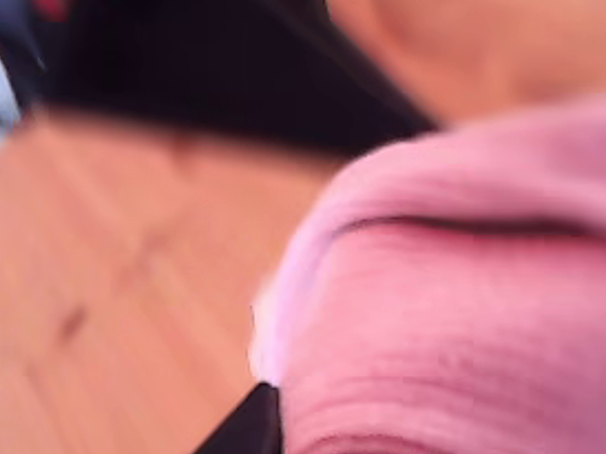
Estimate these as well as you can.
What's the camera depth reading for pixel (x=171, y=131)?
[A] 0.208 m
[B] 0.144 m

[A]

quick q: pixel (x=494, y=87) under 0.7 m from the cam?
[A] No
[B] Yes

[B]

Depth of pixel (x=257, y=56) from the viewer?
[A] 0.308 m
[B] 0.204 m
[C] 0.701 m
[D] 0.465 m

[B]

